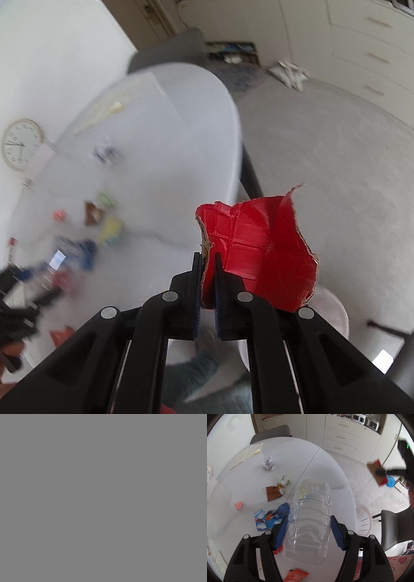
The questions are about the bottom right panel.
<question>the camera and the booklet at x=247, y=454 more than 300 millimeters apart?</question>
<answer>yes</answer>
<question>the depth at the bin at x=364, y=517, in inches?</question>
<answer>It's about 19.6 inches away.</answer>
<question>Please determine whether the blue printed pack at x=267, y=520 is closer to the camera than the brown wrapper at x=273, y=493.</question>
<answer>yes</answer>
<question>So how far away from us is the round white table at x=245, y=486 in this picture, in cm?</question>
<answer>It's about 26.9 centimeters away.</answer>
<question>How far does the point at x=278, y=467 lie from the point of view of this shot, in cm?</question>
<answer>Roughly 31.4 centimeters.</answer>
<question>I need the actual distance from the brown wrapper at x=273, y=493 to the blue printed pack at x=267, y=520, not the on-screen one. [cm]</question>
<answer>Just about 10.2 centimeters.</answer>
